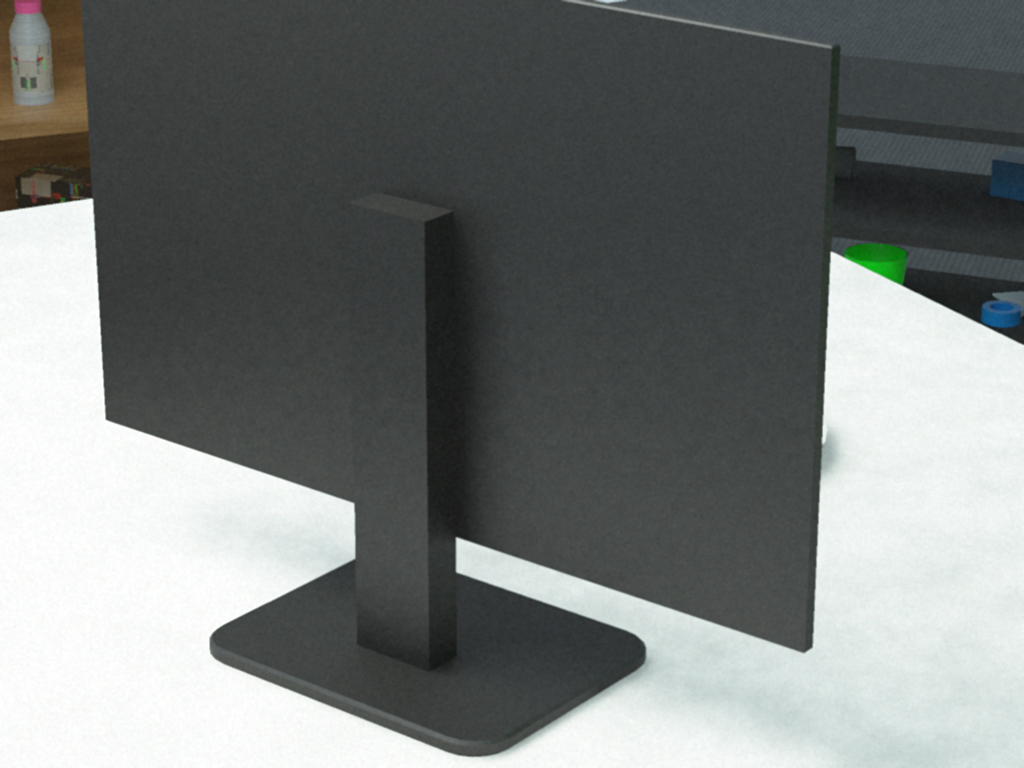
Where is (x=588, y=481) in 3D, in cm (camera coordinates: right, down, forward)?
(4.1, 5.3, 146.2)

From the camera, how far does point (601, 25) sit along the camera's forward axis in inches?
53.88

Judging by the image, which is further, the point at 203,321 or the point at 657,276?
the point at 203,321

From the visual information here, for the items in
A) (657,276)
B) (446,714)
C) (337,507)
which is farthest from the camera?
(337,507)

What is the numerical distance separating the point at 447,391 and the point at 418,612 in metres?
0.133

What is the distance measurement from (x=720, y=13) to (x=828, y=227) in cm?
584.5

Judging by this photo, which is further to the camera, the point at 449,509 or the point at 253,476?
the point at 253,476

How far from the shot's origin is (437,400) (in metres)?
1.493

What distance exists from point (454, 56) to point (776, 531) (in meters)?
0.304

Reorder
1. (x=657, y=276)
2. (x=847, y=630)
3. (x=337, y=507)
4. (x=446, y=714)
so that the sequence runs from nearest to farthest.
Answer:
(x=657, y=276), (x=446, y=714), (x=847, y=630), (x=337, y=507)

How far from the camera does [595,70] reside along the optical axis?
1379 mm

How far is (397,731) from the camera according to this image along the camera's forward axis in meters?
1.495

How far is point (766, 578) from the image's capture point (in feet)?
4.606

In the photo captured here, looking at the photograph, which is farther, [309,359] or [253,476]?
[253,476]

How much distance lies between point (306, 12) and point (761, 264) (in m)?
0.315

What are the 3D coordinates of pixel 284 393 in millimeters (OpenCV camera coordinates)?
(-134, 6, 1593)

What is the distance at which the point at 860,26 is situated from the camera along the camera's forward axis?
273.70 inches

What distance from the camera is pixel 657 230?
138.4cm

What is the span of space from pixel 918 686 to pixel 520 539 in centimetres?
24.9

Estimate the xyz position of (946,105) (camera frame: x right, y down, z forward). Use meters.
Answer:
(0.552, -0.354, 3.426)

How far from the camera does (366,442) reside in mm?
1523

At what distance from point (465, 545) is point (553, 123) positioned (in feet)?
1.333

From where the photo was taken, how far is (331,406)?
1571mm
